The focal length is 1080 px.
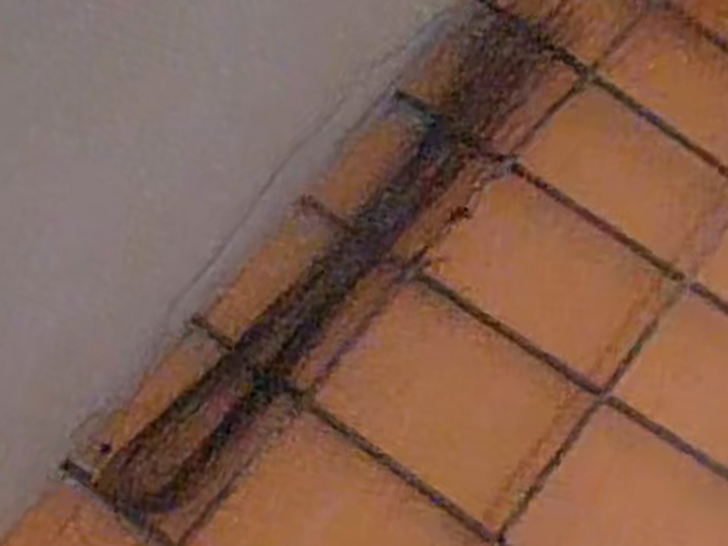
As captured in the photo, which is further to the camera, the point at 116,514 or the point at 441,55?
the point at 441,55

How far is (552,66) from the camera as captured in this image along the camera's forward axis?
0.756 metres

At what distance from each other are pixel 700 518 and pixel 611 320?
5.13 inches

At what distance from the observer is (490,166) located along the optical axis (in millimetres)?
727

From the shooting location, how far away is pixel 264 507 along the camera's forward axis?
2.102ft

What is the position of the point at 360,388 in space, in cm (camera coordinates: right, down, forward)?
(-0.2, 7.2, 67.2)

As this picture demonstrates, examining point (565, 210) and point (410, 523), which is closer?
point (410, 523)

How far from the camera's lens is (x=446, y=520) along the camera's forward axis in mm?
644

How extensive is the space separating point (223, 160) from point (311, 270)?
0.305 ft

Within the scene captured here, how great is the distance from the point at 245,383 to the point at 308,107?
18.9 cm

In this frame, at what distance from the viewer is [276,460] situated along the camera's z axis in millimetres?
652

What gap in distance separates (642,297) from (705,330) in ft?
0.142

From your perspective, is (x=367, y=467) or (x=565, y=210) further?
(x=565, y=210)

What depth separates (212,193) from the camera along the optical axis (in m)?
0.697

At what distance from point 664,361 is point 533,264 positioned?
101mm

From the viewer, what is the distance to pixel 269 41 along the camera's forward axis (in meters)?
0.711

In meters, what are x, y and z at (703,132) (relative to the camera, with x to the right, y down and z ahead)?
(0.233, -0.097, 0.757)

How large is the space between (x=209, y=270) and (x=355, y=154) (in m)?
0.126

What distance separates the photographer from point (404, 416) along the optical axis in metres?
0.667

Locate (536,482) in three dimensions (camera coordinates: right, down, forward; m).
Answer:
(0.103, 0.126, 0.656)

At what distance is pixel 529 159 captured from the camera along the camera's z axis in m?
0.735
